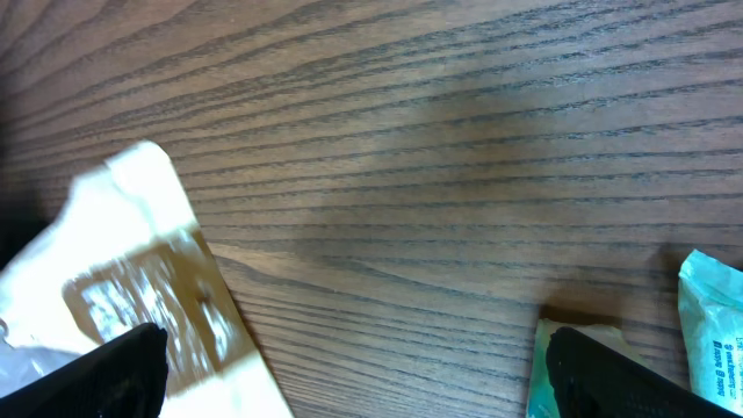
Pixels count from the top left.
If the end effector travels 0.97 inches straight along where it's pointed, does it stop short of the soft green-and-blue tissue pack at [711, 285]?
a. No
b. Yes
a.

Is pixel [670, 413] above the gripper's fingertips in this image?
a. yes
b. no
b.

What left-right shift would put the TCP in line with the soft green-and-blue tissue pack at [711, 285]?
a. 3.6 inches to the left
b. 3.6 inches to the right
b.

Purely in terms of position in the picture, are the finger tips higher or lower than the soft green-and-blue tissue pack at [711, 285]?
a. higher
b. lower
b.

